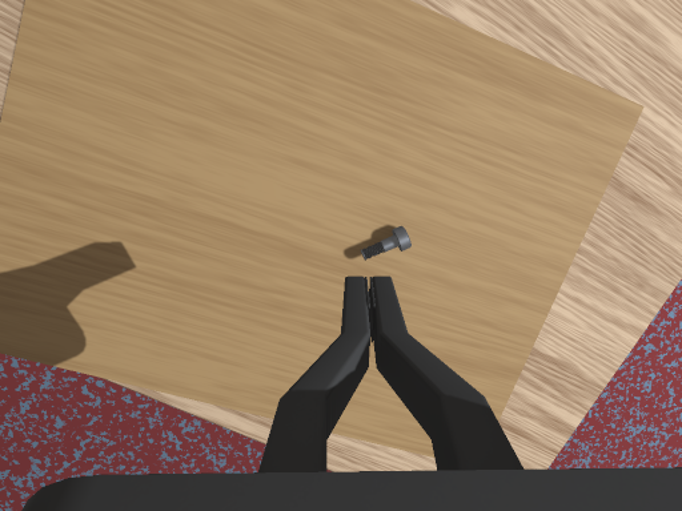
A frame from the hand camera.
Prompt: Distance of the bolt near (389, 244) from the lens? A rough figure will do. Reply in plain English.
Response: The camera sees the bolt near (389, 244) at a depth of 11 inches.

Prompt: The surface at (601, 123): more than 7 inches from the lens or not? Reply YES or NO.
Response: YES

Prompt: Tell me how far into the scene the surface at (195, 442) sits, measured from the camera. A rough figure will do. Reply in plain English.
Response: The surface at (195, 442) lies at roughly 38 inches from the camera.

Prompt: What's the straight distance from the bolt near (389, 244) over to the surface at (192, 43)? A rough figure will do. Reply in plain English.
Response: The actual distance between the bolt near (389, 244) and the surface at (192, 43) is close to 6 inches.

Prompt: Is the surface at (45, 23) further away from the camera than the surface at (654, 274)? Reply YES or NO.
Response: NO

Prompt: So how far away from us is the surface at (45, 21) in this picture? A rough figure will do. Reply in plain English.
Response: Along the camera's viewing axis, the surface at (45, 21) is 9 inches out.

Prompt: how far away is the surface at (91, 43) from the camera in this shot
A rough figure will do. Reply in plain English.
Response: From the lens, the surface at (91, 43) is about 10 inches away.

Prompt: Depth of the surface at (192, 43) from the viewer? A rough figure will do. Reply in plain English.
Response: The surface at (192, 43) lies at roughly 10 inches from the camera.

